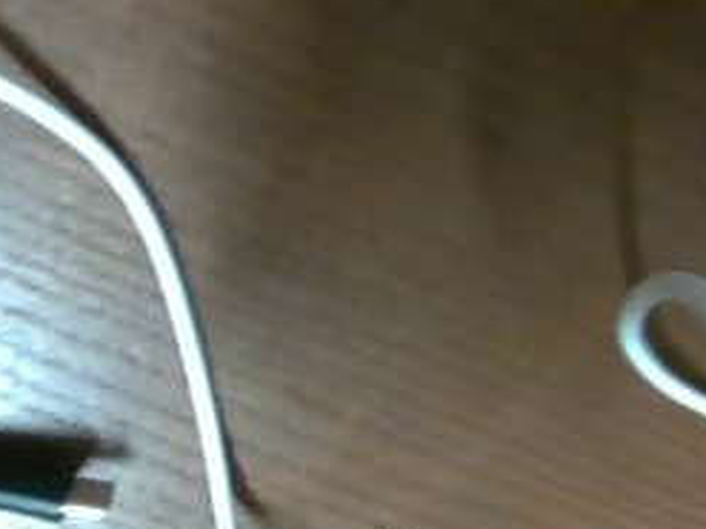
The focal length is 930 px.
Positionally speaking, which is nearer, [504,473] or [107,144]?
[107,144]

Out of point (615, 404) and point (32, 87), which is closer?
point (32, 87)

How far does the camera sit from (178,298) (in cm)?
14.6

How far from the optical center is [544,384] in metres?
0.16

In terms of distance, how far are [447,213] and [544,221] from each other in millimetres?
16

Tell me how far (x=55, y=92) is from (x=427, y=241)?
0.06 meters

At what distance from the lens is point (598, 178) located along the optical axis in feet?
0.51

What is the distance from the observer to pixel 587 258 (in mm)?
159

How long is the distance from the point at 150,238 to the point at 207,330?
1.8 centimetres

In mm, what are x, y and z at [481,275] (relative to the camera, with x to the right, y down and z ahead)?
(20, 2, 156)

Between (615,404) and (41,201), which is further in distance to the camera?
(615,404)

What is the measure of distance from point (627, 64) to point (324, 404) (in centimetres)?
7.1

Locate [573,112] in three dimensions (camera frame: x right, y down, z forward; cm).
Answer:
(3.3, -2.3, 15.3)

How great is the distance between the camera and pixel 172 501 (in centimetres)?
15.6

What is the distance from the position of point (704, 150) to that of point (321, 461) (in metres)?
0.08

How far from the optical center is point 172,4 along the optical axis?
0.454 ft

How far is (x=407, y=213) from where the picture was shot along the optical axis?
15.2cm

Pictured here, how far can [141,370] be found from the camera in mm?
150

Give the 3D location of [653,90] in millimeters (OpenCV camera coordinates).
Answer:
(45, -26, 154)

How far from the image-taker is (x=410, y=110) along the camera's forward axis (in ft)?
0.49
